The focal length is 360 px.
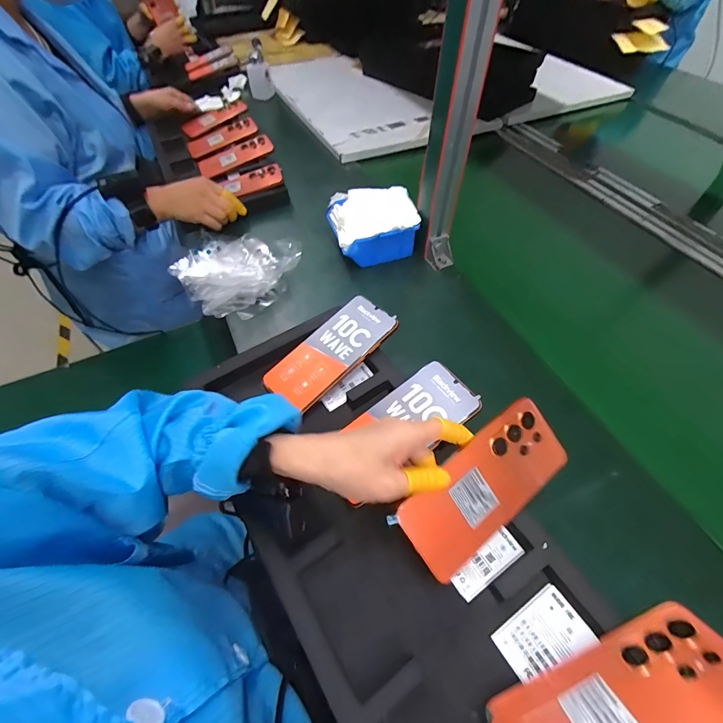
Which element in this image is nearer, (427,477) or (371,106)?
(427,477)

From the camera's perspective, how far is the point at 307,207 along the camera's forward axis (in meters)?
0.752

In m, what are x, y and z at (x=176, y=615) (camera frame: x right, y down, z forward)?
(-0.124, 0.170, 0.242)

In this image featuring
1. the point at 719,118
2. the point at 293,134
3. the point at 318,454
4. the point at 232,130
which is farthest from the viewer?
the point at 719,118

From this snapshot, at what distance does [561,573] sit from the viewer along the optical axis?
31.4 centimetres

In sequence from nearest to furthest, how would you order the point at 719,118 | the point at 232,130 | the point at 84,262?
the point at 84,262 → the point at 232,130 → the point at 719,118

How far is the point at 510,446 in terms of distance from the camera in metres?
0.334

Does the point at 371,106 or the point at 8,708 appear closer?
the point at 8,708

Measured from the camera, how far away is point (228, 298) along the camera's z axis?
55.0 centimetres

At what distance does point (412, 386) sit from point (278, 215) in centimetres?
49.9

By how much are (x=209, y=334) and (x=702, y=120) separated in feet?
6.215

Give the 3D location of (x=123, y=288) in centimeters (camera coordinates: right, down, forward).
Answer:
(-52.3, -16.2, 79.2)

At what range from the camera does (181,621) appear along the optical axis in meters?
0.241

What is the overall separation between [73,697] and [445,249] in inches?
25.21

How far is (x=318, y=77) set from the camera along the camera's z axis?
1.013 metres

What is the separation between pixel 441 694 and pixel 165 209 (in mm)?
739

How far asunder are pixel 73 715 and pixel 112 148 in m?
0.871

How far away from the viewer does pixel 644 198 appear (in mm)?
736

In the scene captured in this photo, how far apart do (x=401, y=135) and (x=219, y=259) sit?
0.570 m

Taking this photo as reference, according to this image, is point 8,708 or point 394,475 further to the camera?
point 394,475

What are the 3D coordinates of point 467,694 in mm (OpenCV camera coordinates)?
(81, 256, 276)

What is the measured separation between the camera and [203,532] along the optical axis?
1.638ft

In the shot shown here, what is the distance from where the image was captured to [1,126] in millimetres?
496
